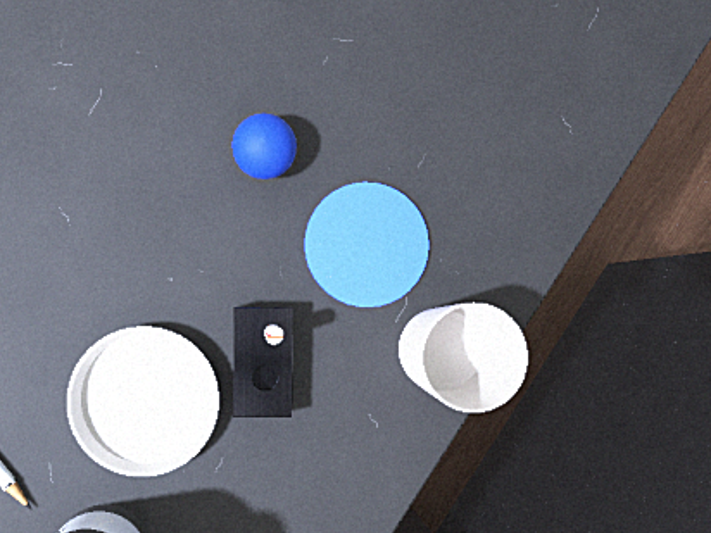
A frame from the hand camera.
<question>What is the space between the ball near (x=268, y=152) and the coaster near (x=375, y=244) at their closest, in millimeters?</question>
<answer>35</answer>
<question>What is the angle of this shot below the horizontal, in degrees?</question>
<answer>80</answer>
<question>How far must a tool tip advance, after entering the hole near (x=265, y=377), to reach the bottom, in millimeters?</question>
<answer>10</answer>
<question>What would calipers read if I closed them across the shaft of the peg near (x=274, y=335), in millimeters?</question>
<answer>11</answer>
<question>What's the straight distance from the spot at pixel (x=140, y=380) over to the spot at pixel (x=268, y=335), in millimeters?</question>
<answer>112</answer>
